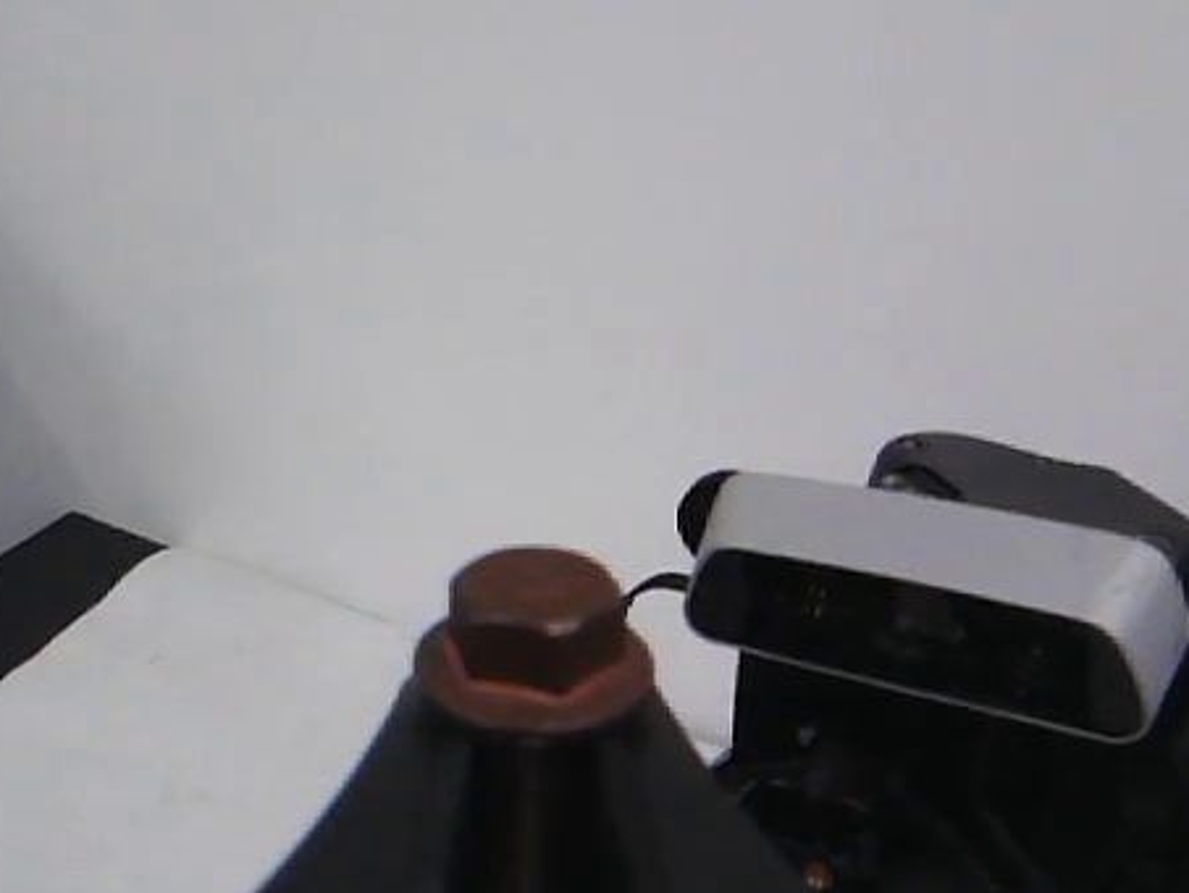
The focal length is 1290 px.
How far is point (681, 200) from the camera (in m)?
0.655
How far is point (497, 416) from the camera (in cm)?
73.4
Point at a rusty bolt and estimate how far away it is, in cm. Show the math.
Position in the image: (534, 652)
Edge pixels: (532, 547), (532, 731)
Apparent span = 731 - 547 = 184 px
Physical span ≈ 1.4 cm
Depth = focal length · physical span / apparent span = 1290 · 1.4 / 184 = 9.8 cm
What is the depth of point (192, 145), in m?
0.724
